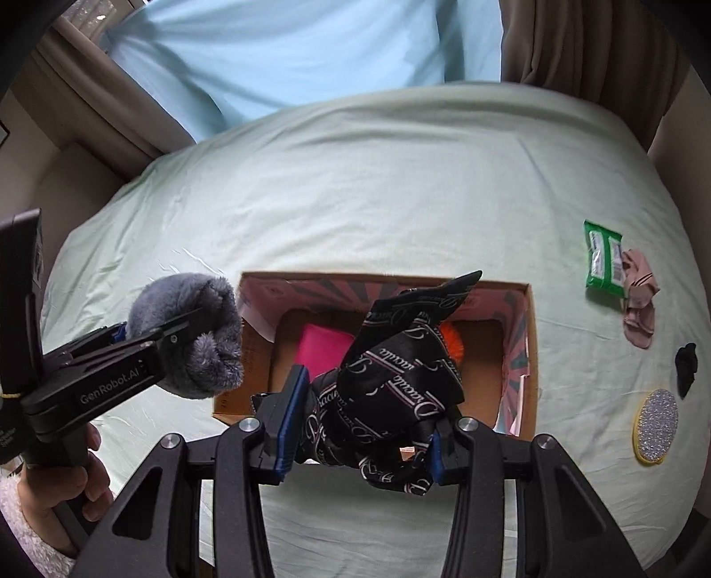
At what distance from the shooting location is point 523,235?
1.078 feet

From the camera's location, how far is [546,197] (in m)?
0.33

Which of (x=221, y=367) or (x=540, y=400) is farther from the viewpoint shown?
(x=540, y=400)

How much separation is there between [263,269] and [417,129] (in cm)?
39.0

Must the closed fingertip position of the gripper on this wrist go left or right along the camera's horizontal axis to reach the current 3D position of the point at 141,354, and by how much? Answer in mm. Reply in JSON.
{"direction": "left", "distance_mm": 102}

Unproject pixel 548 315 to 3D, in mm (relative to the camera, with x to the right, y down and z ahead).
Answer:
(247, 15, 285)

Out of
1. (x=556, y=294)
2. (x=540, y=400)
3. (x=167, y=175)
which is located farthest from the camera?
(x=167, y=175)

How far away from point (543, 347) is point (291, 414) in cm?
31.7

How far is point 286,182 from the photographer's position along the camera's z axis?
48.6cm

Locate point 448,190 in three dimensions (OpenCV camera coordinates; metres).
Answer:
(0.147, -0.179, 0.387)

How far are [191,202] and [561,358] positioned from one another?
32.04 inches

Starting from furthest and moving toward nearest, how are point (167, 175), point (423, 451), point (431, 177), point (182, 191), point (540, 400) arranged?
point (167, 175) → point (182, 191) → point (431, 177) → point (540, 400) → point (423, 451)

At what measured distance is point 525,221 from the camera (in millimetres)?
334

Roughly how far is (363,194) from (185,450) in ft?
1.42

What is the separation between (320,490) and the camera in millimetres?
285

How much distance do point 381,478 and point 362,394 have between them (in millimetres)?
36

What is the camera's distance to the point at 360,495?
10.73 inches

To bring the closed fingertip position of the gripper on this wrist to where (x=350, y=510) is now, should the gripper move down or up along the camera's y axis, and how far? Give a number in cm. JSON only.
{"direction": "down", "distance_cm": 21.7}

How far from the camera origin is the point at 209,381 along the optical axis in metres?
0.17

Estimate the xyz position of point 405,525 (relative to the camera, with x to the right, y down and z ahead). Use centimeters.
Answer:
(6.1, 26.5, 24.4)

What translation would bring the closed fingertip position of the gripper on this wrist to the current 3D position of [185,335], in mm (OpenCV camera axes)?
(-118, -15, 32)

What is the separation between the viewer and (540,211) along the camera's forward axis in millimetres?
331

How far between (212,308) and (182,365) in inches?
2.09

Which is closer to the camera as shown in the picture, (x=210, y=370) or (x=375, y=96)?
(x=210, y=370)

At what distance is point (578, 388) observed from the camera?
24.3 centimetres

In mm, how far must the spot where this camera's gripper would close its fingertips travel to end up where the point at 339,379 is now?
34

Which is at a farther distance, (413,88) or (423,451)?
(413,88)
